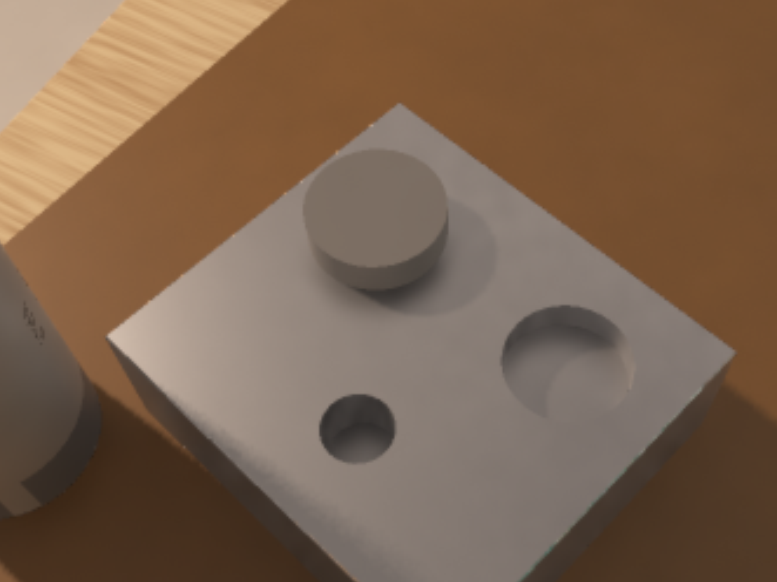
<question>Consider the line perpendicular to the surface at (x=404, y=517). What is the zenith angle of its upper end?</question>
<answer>0 deg.</answer>
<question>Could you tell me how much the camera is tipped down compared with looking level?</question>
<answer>58 deg.</answer>
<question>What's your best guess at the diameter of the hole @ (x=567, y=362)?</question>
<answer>3 centimetres.</answer>
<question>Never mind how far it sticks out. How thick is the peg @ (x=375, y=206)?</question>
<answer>4 centimetres.</answer>
